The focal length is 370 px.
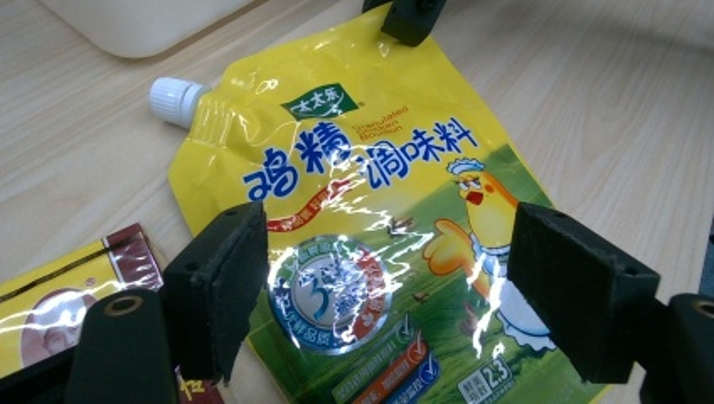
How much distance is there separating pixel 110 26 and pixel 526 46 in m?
0.237

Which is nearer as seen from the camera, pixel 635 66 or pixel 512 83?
pixel 512 83

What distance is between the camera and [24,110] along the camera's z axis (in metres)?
0.167

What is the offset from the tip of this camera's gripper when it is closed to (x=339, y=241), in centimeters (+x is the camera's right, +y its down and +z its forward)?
(-1.6, 0.7, 2.5)

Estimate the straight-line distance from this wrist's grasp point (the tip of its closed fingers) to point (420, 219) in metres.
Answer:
0.031

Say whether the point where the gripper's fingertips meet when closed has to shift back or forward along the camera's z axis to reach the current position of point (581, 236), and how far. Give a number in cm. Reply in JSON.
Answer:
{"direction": "back", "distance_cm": 3.5}

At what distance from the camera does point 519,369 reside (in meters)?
0.121

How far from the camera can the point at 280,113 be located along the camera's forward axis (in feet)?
0.543

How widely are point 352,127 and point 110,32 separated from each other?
0.395 ft

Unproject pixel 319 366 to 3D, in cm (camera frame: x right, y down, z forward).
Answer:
(-1.2, 5.2, 11.6)

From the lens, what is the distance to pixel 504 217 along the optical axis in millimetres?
147

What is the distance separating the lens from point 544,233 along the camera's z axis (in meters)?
0.086

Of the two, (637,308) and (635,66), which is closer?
(637,308)

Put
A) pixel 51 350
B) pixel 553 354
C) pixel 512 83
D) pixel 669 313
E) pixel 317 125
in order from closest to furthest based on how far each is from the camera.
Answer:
pixel 669 313, pixel 51 350, pixel 553 354, pixel 317 125, pixel 512 83

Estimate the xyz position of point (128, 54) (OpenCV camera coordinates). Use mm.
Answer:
(-112, -73, 178)

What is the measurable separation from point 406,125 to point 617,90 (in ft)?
0.535

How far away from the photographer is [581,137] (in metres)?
0.208

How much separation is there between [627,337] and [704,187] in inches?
7.78

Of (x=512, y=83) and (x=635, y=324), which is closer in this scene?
(x=635, y=324)

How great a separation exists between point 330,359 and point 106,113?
15.4 cm

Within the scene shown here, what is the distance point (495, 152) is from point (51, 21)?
9.48 inches

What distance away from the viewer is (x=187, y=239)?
14.9 cm

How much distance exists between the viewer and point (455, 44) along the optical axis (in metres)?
0.231

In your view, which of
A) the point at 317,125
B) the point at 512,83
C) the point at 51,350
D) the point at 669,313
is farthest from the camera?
the point at 512,83

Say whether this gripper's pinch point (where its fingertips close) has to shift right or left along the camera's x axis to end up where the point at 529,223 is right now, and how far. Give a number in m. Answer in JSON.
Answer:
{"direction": "right", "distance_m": 0.034}

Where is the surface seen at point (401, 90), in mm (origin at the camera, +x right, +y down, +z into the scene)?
(22, -56, 182)

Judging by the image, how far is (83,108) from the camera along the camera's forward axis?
17.1cm
